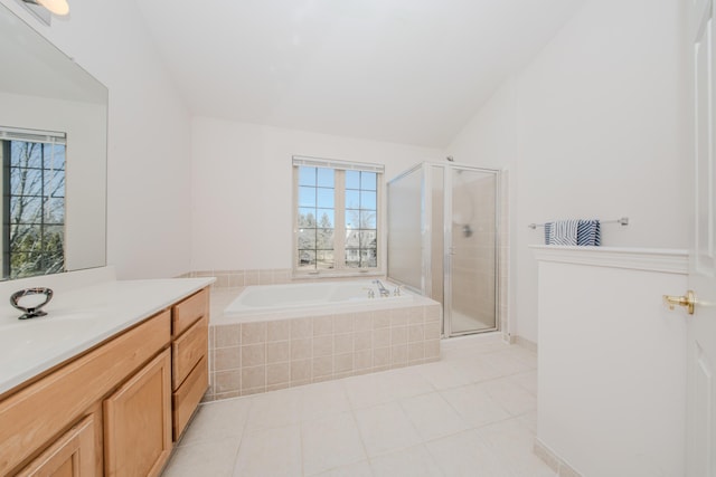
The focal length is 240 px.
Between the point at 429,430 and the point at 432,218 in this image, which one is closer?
the point at 429,430

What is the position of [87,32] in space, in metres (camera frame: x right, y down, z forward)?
(-1.38, -1.05, 1.22)

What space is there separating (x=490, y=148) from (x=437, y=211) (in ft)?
3.16

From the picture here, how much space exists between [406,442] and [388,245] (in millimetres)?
2135

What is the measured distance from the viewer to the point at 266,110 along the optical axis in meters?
2.50

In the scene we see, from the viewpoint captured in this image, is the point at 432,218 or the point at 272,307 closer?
the point at 272,307

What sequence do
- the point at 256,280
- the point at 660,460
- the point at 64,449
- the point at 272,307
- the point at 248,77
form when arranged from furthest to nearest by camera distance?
the point at 256,280, the point at 248,77, the point at 272,307, the point at 660,460, the point at 64,449

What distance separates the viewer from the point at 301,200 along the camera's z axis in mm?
2906

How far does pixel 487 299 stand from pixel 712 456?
222 centimetres

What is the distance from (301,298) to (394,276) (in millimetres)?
1137

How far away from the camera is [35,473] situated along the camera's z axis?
19.9 inches

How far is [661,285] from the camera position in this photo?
776 mm

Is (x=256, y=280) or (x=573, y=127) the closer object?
(x=573, y=127)

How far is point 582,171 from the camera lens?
181 cm

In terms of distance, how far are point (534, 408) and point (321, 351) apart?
4.53ft

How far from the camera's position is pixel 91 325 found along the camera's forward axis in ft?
2.65

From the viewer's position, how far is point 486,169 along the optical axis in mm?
2539

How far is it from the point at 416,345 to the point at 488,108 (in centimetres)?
257

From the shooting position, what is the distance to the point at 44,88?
1.05 m

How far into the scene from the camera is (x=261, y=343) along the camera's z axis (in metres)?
1.60

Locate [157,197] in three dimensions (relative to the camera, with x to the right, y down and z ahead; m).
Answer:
(-1.54, -0.32, 1.84)

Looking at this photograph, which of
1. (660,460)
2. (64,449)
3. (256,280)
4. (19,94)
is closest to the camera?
(64,449)

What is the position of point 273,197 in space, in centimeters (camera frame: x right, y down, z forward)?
(-96, -47, 272)
